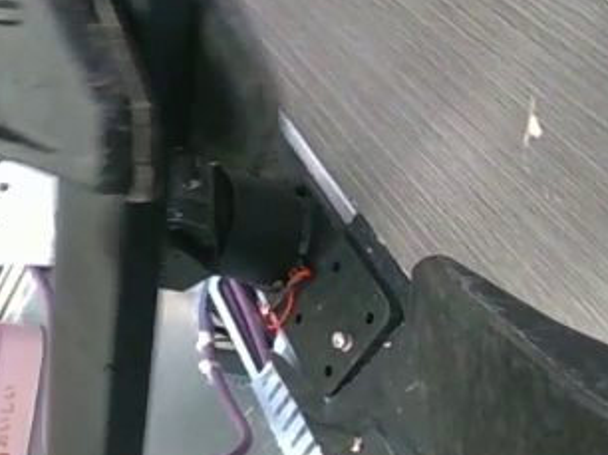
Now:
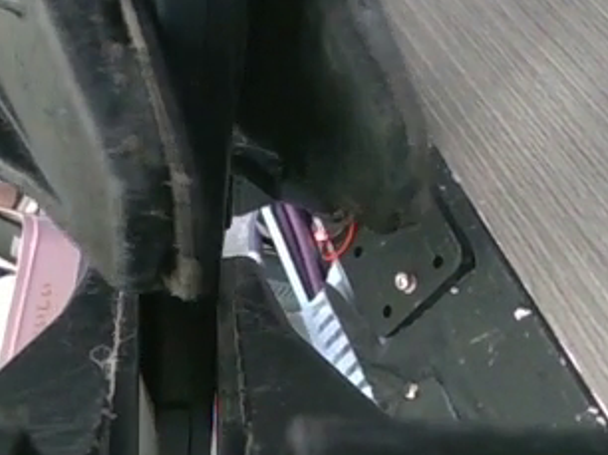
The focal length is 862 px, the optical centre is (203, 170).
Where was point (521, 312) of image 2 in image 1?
hidden
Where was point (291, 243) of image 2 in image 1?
[240, 321]
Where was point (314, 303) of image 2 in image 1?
[263, 373]
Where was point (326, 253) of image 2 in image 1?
[270, 323]
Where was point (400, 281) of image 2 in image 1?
[337, 340]
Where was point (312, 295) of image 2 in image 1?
[261, 365]
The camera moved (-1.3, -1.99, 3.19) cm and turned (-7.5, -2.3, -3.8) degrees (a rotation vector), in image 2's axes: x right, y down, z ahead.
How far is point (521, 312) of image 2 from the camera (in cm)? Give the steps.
Same point in image 1: hidden, so can't triangulate
Estimated depth ≈ 38.1 cm
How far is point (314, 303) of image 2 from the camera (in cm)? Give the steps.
Same point in image 1: (263, 373)
Lens distortion: small
Without the rotation = (263, 373) rotated by (7.5, 2.3, 3.8) degrees = (287, 262)
Parallax in y = 262 − 303 = -41 px
Pixels from centre = 262 − 170 = 92 px
Depth = (focal length × move down − pixels from centre × move ahead) / parallax = (862 × (-1.99) − 92 × 3.19) / (-41) = (-1715.38 − 293.48) / (-41) = -2008.86 / (-41) = 49.0 cm
